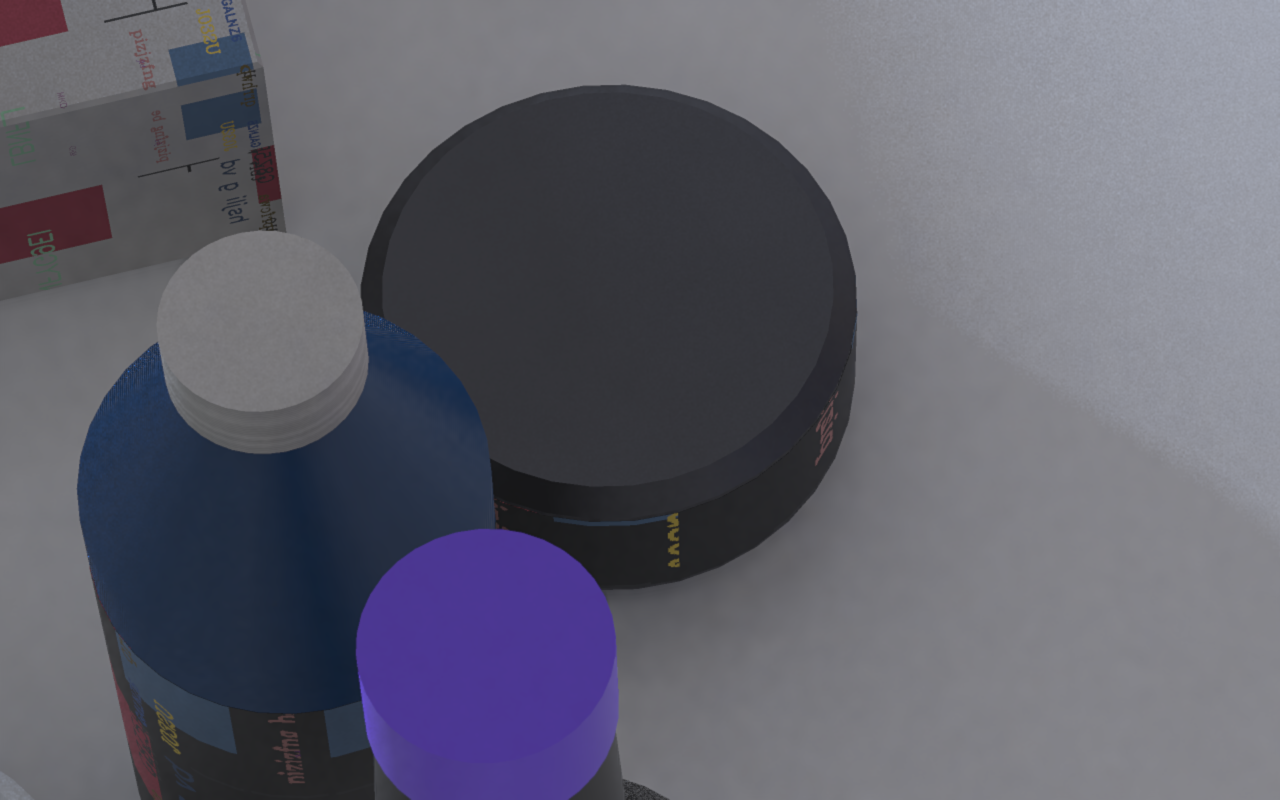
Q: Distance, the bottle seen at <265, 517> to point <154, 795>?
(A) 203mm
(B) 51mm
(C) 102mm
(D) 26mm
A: (C)
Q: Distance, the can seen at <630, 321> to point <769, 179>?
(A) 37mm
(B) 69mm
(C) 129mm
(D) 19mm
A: (A)
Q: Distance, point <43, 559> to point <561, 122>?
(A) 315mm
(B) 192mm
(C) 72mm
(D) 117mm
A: (D)
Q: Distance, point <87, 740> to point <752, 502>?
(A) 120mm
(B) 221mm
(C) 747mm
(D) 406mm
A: (A)
